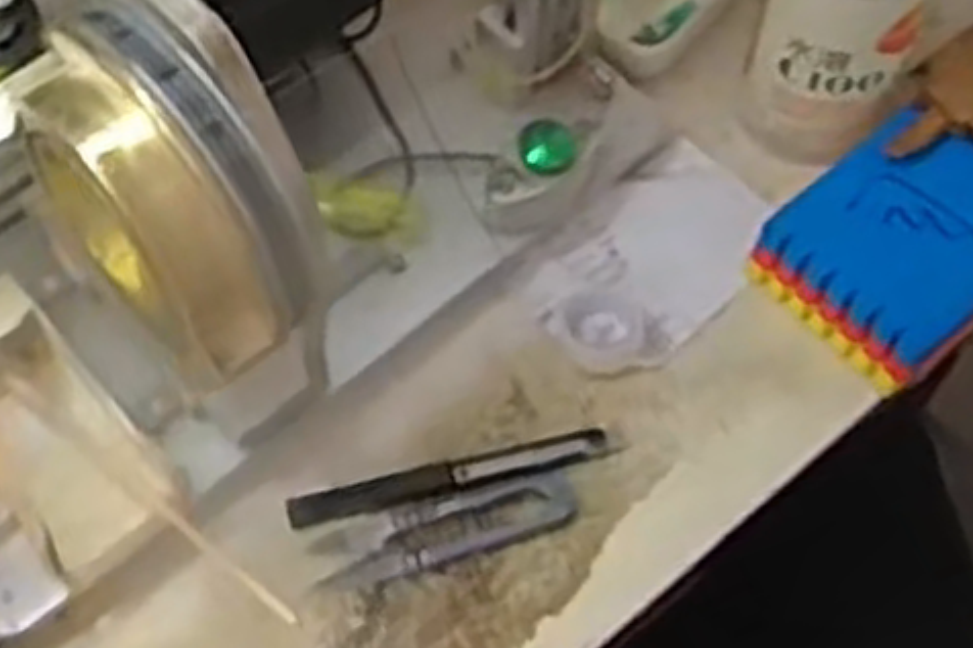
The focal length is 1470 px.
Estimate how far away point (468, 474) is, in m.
0.549
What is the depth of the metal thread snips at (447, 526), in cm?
54.3
